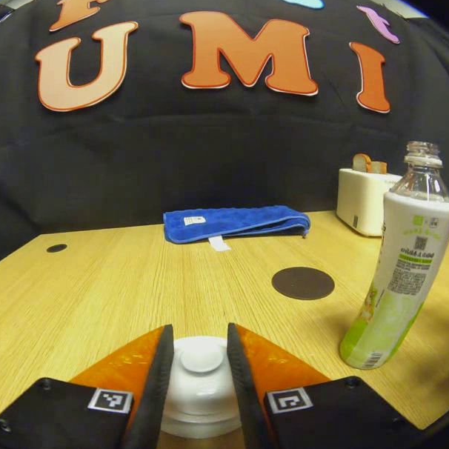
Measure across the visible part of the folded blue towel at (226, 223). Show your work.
Physical size: about 34.7 cm
Edges: (164, 228), (307, 217)
Size in the image = sqrt((307 - 164)^2 + (228 - 217)^2) = 143 px
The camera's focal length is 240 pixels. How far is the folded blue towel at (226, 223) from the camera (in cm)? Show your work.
Distance from the camera = focal length * physical size / size in the image = 240 * 34.7 / 143 = 58.2 cm
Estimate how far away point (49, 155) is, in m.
0.529
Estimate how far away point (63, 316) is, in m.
0.278
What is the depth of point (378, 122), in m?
0.452
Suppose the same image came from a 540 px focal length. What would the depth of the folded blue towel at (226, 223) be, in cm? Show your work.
Distance from the camera = focal length * physical size / size in the image = 540 * 34.7 / 143 = 131.0 cm
